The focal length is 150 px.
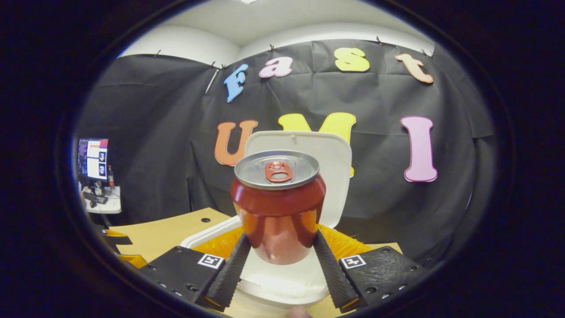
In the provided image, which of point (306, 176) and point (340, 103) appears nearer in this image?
point (306, 176)

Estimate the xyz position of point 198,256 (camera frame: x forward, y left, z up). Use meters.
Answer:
(0.059, 0.056, -0.069)

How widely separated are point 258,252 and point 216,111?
1.04m

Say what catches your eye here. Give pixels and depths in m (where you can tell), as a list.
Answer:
- white garbage bin (283, 282)
- red pop can (278, 205): 0.075 m

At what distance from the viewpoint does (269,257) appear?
0.10m

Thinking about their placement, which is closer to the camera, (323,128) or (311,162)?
(311,162)

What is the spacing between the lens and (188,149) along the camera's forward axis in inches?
35.21

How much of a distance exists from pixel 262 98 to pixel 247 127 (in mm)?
210

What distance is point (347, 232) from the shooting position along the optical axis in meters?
0.48

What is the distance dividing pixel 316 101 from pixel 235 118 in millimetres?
491

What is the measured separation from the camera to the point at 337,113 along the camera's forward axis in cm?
53.1

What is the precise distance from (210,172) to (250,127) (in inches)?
17.16

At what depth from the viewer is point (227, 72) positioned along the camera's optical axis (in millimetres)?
887

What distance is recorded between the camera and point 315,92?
1.895 feet

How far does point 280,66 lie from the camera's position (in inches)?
26.02

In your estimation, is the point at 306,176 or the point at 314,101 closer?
the point at 306,176

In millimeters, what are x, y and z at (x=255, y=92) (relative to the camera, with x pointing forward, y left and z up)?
(729, 175, 488)

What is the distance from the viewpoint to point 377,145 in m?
0.45
